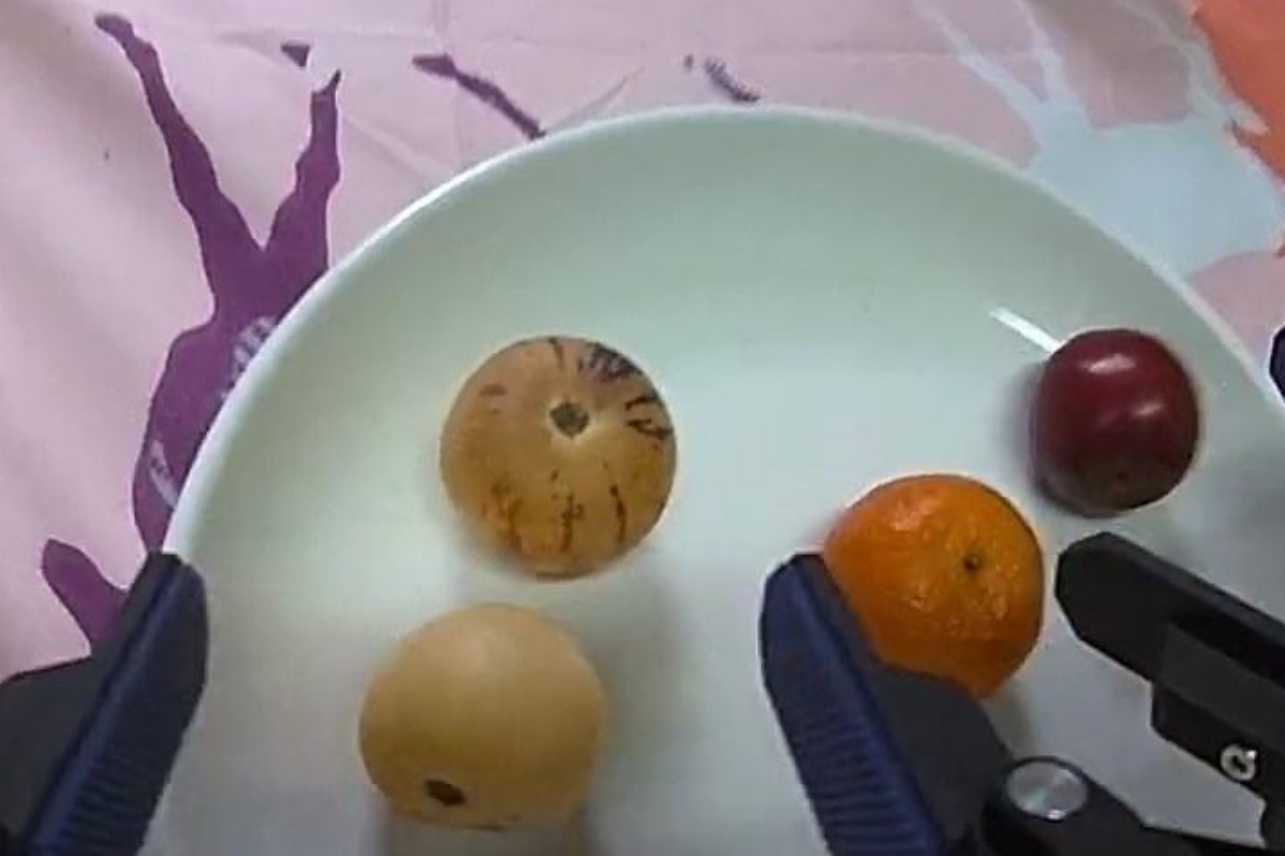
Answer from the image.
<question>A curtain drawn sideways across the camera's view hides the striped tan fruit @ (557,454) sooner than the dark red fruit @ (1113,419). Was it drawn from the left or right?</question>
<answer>left</answer>
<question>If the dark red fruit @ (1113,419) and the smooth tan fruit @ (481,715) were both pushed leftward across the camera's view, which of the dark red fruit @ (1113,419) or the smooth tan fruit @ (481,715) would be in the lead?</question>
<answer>the smooth tan fruit</answer>
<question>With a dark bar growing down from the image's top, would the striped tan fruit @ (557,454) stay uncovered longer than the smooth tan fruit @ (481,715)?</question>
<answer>no</answer>
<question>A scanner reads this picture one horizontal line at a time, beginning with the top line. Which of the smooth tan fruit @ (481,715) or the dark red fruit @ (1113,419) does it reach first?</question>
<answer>the dark red fruit</answer>
